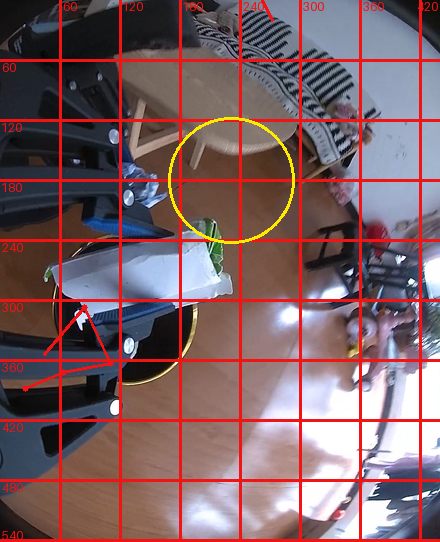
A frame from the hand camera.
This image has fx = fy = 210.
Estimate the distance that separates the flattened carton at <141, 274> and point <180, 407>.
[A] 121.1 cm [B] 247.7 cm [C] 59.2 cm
C
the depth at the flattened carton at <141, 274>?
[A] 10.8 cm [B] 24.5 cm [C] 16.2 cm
A
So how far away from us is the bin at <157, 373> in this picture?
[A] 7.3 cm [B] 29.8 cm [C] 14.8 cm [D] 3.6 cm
B
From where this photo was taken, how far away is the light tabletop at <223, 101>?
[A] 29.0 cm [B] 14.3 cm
A
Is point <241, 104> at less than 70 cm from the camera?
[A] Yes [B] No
A
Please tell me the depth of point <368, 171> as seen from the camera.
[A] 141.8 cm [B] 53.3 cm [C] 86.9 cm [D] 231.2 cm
A
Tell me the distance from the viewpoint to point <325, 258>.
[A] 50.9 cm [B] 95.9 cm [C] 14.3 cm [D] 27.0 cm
B
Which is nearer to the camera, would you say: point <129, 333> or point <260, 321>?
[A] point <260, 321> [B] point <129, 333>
B
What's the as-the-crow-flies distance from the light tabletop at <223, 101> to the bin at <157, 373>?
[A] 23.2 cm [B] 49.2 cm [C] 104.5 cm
B
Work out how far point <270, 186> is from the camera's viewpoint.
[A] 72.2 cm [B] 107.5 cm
B
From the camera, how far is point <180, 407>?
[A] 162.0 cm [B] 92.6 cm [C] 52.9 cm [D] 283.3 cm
C
